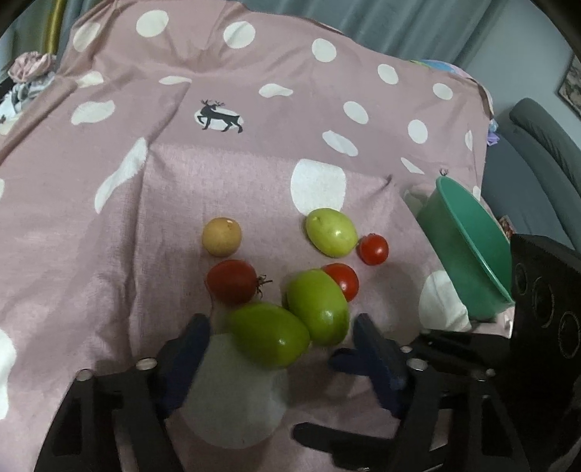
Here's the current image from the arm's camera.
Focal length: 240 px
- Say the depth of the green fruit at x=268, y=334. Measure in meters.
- Approx. 0.112 m
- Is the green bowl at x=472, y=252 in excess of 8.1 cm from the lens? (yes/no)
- Yes
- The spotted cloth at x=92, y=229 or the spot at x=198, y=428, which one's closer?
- The spot at x=198, y=428
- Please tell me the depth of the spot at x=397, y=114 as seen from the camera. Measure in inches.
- Approx. 20.6 in
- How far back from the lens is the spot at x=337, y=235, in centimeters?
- Approx. 18.3 cm
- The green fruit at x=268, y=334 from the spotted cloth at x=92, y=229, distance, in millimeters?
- Approx. 140 mm
